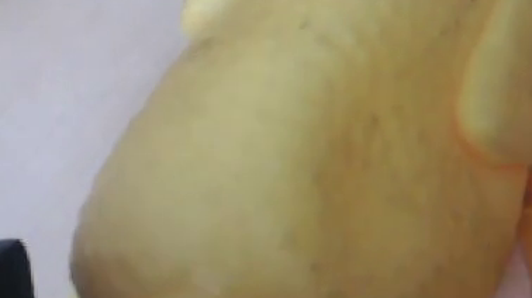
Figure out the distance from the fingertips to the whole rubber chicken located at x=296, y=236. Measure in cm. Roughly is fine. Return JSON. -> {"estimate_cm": 2}
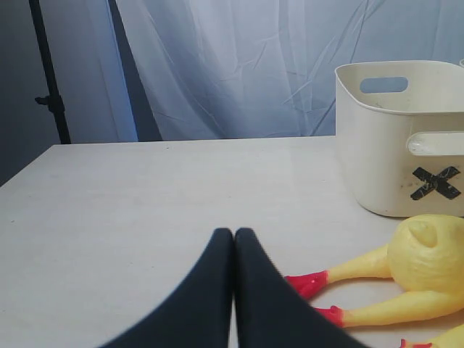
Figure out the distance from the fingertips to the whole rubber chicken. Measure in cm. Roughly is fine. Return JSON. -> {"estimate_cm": 25}
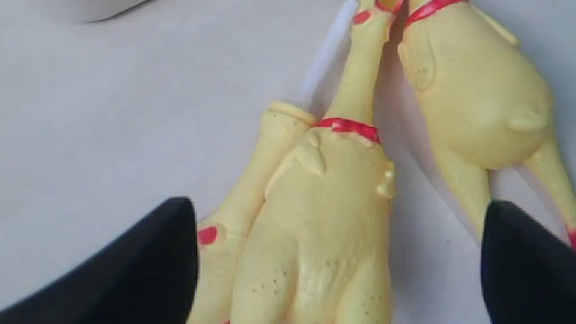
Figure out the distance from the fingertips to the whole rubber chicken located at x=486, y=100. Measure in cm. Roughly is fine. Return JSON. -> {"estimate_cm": 25}
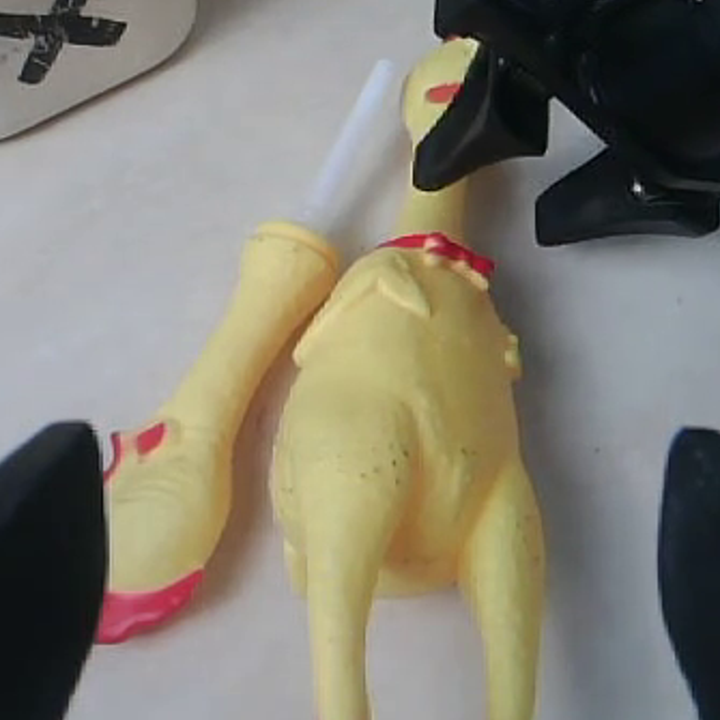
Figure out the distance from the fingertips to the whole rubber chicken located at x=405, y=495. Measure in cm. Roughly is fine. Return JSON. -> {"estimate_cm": 20}
